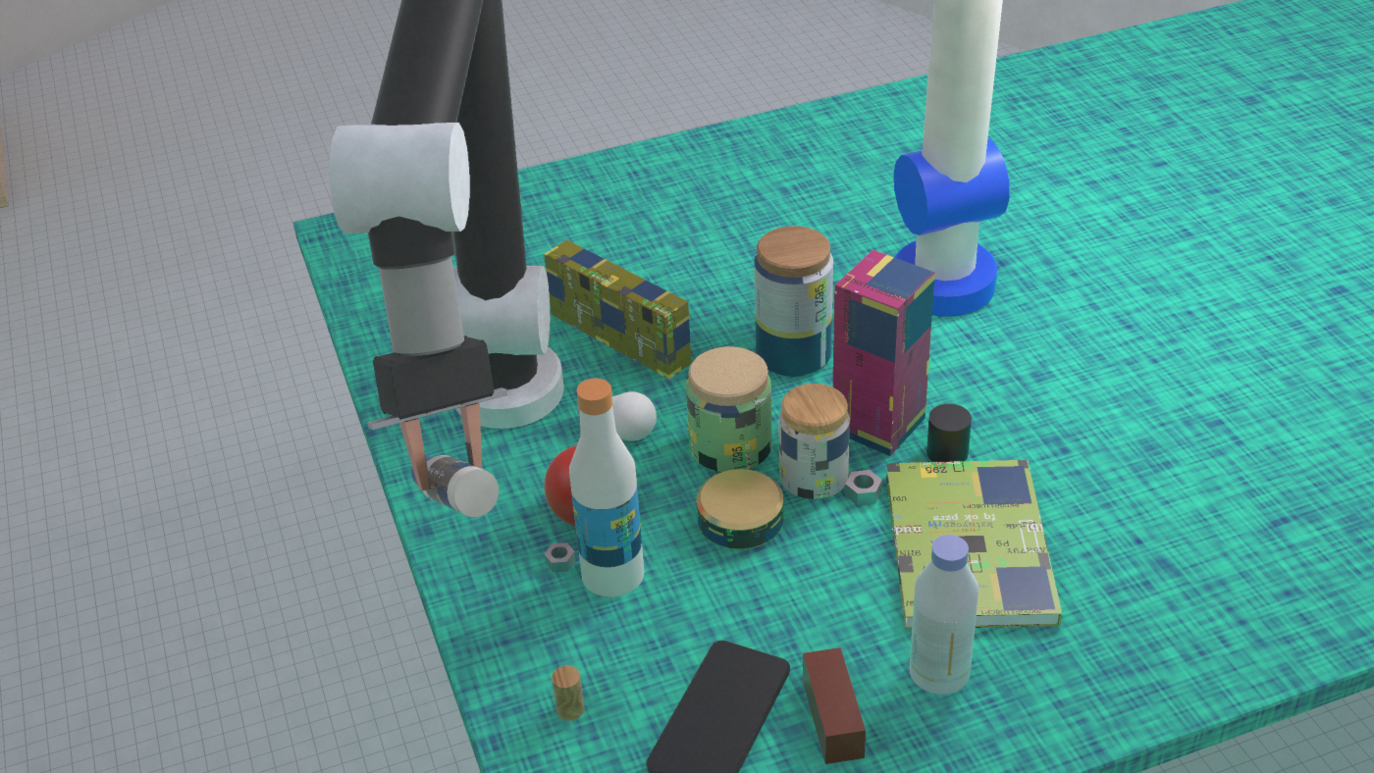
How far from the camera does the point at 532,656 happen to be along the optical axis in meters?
1.489

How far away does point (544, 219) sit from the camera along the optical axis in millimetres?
2039

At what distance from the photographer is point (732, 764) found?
4.520 feet

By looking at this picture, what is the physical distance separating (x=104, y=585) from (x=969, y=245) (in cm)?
167.7

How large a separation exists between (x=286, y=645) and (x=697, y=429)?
1.251 m

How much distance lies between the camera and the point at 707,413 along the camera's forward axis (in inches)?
63.64

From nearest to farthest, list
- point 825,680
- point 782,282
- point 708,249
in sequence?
point 825,680 < point 782,282 < point 708,249

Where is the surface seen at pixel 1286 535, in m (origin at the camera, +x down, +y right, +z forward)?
(0.143, 0.576, 1.567)

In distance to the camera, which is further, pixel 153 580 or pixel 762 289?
pixel 153 580

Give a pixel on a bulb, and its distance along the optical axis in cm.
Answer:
(632, 415), 167.7 cm

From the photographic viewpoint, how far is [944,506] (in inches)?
62.69

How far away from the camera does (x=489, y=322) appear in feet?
5.452

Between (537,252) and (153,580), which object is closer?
(537,252)

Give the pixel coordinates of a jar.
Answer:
[814, 441]

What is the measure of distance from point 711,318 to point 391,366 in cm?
55.8

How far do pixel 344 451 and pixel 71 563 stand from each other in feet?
1.660

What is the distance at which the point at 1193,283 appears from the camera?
6.166 ft

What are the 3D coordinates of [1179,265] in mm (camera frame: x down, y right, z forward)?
(-142, 576, 1908)

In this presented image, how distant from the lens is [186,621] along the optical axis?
8.817 feet
